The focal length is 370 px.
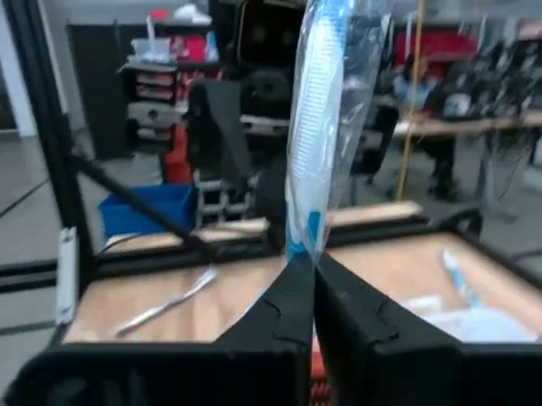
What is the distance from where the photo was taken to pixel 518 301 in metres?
0.548

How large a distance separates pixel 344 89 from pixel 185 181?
8.879ft

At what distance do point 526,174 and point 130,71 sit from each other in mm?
4053

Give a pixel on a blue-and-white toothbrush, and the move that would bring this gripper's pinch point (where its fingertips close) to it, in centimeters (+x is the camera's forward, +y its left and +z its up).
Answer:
(317, 125), offset (0.0, -0.3, 4.2)

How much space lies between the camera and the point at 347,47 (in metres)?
0.107

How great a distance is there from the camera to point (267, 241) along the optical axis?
727 mm

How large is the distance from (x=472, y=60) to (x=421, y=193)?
1.602 meters

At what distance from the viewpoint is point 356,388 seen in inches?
2.56

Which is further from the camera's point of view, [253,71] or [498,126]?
[498,126]

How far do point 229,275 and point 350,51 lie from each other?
0.580m

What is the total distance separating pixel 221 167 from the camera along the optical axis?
20.5 cm

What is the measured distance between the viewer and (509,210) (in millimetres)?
2848

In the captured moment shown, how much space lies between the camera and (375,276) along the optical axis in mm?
629

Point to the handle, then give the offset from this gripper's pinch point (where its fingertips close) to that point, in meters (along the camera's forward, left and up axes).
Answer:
[300, 236], offset (-0.001, 0.003, 0.009)

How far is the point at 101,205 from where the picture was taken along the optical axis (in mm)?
2228

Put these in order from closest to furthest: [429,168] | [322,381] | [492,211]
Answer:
[322,381] < [492,211] < [429,168]

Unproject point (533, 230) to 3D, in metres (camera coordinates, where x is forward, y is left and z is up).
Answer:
(2.585, -1.893, -0.200)

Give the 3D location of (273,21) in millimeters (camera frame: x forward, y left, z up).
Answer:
(226, -2, 113)

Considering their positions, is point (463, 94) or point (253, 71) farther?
point (463, 94)
